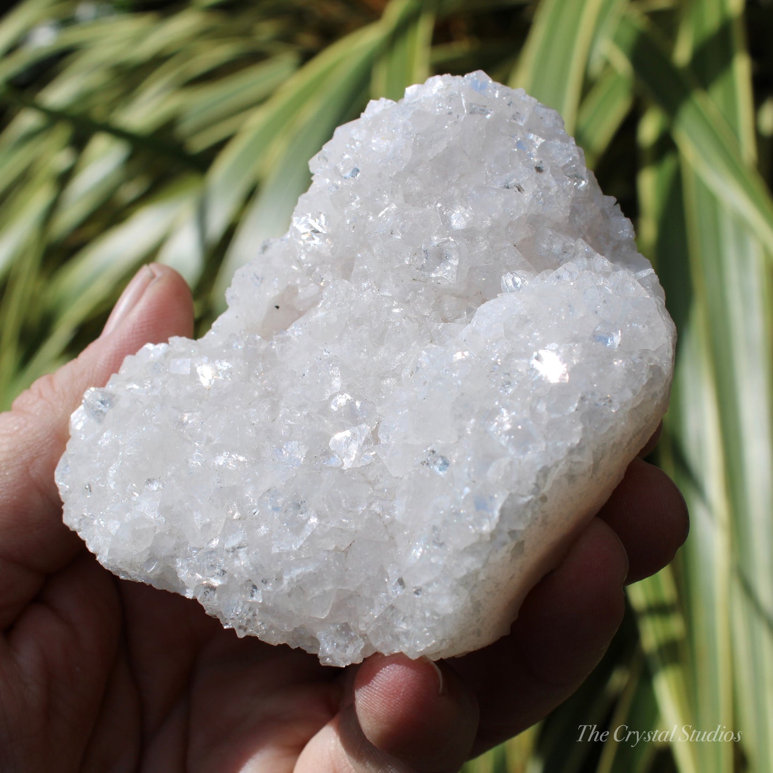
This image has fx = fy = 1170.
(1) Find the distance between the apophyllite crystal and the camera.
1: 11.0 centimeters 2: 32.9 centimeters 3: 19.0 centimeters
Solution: 3
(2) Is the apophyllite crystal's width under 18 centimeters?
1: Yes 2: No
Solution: 1
